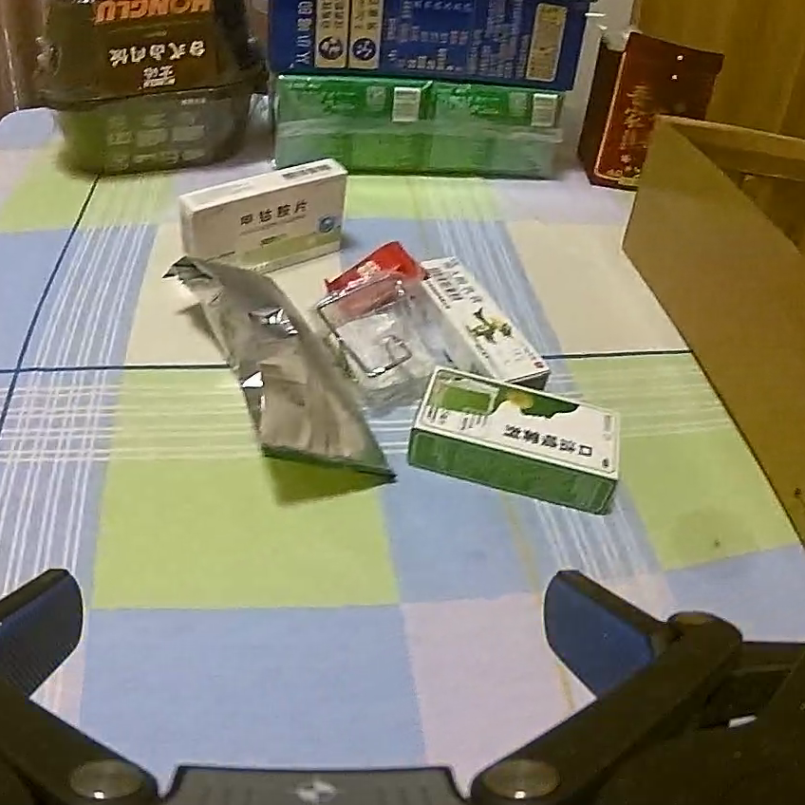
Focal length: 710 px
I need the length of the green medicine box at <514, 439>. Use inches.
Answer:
Probably 4.5 inches.
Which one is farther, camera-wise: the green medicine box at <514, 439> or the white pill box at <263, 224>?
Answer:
Probably the white pill box.
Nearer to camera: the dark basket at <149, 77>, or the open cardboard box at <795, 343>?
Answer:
It looks like the open cardboard box is nearer.
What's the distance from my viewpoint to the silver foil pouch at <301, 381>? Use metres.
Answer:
I'd say 0.373 metres.
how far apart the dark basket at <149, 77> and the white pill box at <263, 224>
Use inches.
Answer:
roughly 7.5 inches
